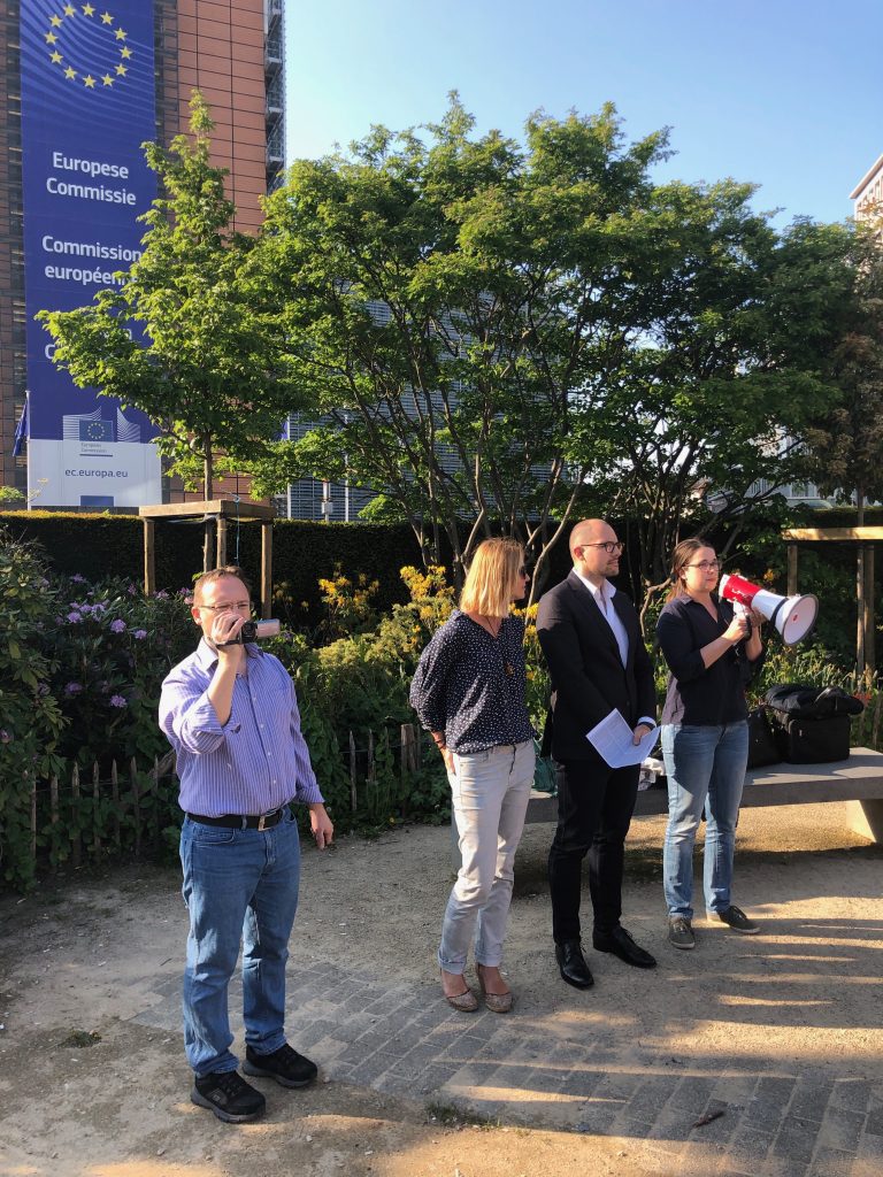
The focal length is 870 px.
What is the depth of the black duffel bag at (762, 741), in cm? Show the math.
Opposite edges: (759, 706), (765, 767)
Physical span ≈ 36.1 cm
Span in pixels = √((765 − 759)² + (767 − 706)²) = 61 px
Depth = focal length × physical span / span in pixels = 870 × 36.1 / 61 = 514.9 cm
